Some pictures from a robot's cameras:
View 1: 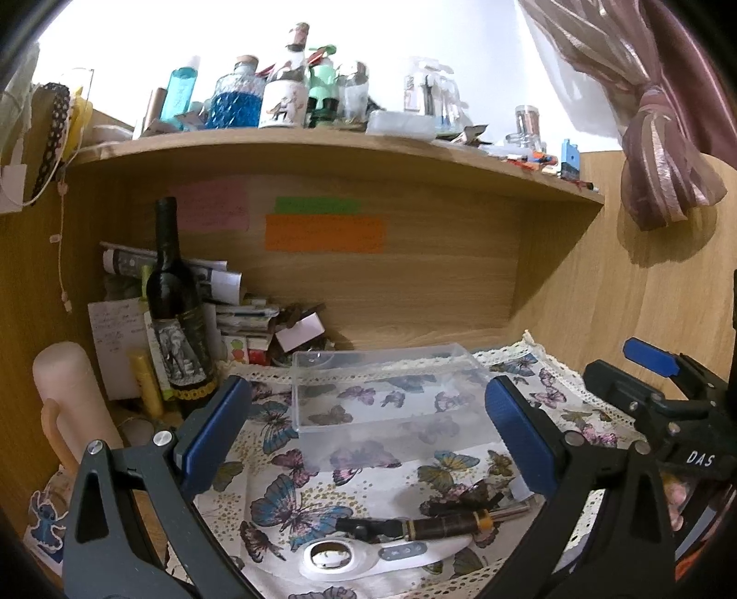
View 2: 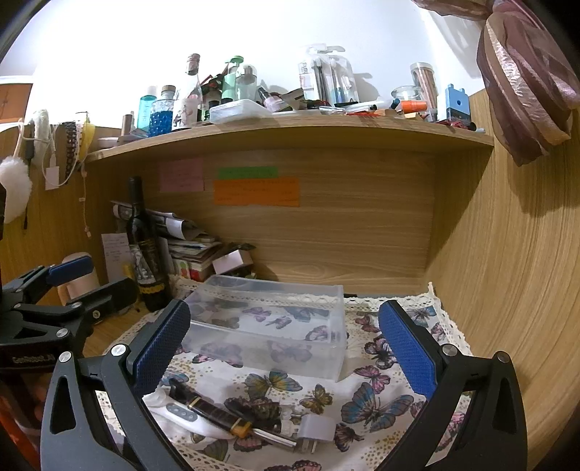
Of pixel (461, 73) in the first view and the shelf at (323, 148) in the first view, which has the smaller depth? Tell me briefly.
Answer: The shelf at (323, 148) in the first view is in front.
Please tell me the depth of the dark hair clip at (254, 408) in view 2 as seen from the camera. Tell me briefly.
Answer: Its depth is about 22.2 centimetres.
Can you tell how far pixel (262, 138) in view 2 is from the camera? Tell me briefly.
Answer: I'd say 33.2 centimetres.
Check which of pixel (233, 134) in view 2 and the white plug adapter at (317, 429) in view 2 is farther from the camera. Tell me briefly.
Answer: Pixel (233, 134) in view 2, it's more distant.
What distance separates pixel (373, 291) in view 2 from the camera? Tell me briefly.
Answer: Around 51.1 centimetres.
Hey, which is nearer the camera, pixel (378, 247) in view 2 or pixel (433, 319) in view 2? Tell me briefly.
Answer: It looks like pixel (433, 319) in view 2 is nearer.
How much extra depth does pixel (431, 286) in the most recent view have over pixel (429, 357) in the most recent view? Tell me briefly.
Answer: Around 32.5 centimetres deeper.
